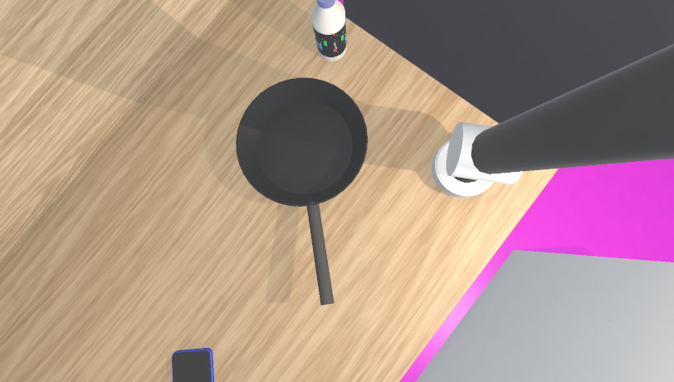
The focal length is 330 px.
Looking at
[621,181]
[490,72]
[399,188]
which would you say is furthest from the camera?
[621,181]

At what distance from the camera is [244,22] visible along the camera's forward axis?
0.685 meters

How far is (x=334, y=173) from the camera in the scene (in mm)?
626

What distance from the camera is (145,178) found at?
25.61 inches

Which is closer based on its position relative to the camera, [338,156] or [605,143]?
[605,143]

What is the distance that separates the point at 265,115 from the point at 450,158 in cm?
35.2

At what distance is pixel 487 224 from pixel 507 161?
0.264 meters

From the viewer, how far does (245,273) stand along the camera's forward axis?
61.3cm

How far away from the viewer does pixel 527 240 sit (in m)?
1.300

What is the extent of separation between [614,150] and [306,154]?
0.484 m

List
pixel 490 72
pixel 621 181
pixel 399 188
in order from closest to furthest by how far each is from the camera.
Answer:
pixel 399 188
pixel 490 72
pixel 621 181

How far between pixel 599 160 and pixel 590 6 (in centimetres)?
54.6

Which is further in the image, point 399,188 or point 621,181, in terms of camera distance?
point 621,181

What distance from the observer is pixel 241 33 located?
68.2cm

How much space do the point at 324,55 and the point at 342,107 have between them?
11.5cm

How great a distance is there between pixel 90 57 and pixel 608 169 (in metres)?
1.679

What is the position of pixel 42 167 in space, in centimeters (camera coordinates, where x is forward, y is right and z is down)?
(58.7, -52.6, -4.2)

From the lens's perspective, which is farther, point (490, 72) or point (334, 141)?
point (490, 72)

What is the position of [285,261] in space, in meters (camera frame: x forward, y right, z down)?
(0.612, -0.095, 0.130)

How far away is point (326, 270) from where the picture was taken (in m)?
0.544

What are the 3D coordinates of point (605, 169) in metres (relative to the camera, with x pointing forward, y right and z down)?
(1.320, 1.065, -0.083)

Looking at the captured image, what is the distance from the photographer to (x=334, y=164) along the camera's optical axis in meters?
0.628

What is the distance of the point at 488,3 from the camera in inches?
29.23
